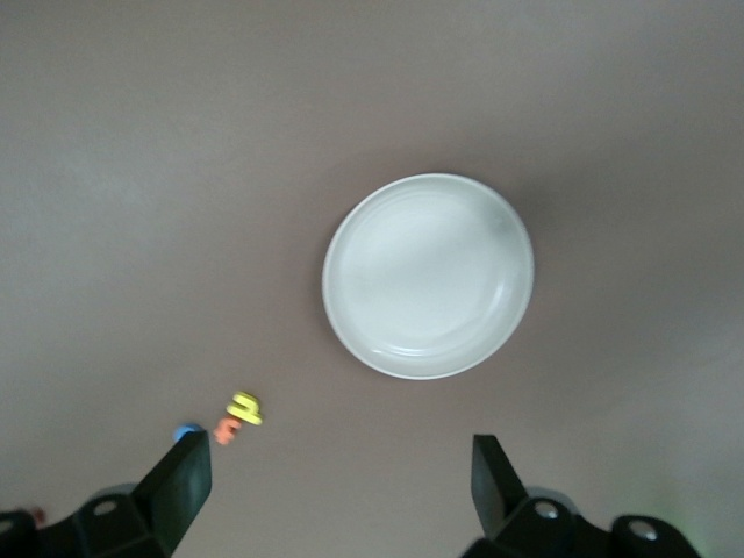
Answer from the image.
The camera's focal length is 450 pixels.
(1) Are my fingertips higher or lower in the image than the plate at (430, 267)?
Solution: Lower.
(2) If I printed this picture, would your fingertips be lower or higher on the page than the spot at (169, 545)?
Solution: Higher.
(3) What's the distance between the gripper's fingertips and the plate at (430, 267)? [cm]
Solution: Around 28.8 centimeters.
